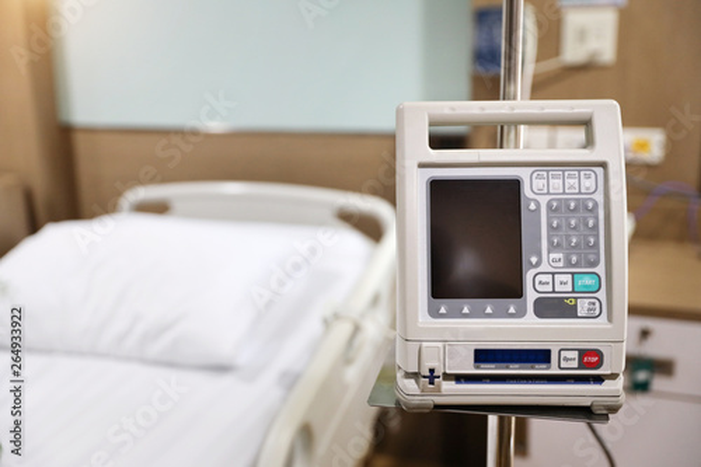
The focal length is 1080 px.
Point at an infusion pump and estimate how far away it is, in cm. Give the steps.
Position in the image: (511, 261)
Endpoints: (511, 404), (513, 104)
Size in the image = √((513 − 511)² + (404 − 104)²) = 300 px
True size ≈ 22.5 cm
Depth = focal length × true size ÷ size in the image = 1080 × 22.5 ÷ 300 = 81.0 cm
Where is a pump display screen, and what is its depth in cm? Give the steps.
Position in the image: (475, 239)
Endpoints: (473, 180), (478, 298)
Size in the image = √((478 − 473)² + (298 − 180)²) = 118 px
True size ≈ 8.9 cm
Depth = focal length × true size ÷ size in the image = 1080 × 8.9 ÷ 118 = 81.5 cm
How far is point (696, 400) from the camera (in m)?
1.156
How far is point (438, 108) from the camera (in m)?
0.810
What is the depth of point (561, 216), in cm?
81.0
